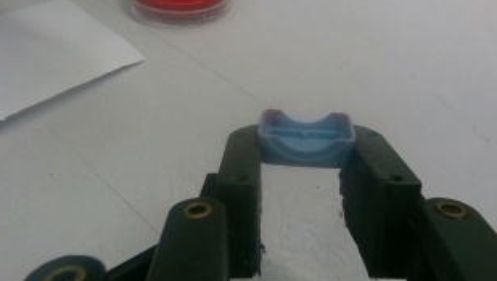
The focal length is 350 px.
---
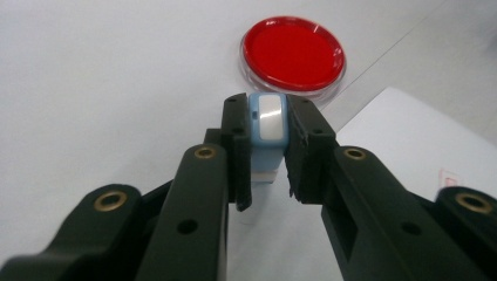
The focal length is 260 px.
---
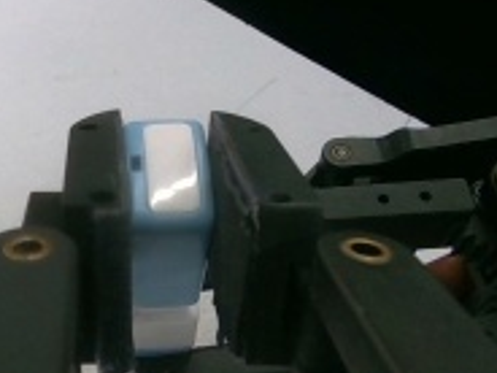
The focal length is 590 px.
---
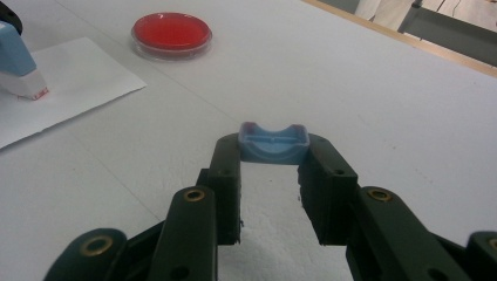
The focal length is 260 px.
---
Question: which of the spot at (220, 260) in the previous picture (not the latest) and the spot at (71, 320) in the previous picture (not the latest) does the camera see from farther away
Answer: The spot at (220, 260) in the previous picture (not the latest).

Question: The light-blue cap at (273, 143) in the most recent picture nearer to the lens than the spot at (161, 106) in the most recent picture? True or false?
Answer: True.

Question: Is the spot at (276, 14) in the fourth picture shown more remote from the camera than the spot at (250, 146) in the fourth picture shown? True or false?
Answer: True.

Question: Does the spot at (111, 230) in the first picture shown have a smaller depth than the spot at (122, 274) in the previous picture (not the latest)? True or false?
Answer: False.

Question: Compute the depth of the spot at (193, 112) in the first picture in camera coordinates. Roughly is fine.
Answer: 19 centimeters.

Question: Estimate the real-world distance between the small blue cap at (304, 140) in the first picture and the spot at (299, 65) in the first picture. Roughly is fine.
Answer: 16 centimeters.

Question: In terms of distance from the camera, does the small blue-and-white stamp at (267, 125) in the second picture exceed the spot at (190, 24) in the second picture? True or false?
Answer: False.

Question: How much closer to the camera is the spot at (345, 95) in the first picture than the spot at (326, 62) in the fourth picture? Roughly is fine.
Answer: 7 centimeters.

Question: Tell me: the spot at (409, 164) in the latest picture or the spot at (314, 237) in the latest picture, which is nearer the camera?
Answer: The spot at (314, 237) in the latest picture.

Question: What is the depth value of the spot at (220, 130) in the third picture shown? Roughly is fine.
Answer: 11 centimeters.

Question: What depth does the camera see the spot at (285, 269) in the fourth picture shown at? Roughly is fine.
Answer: 13 centimeters.

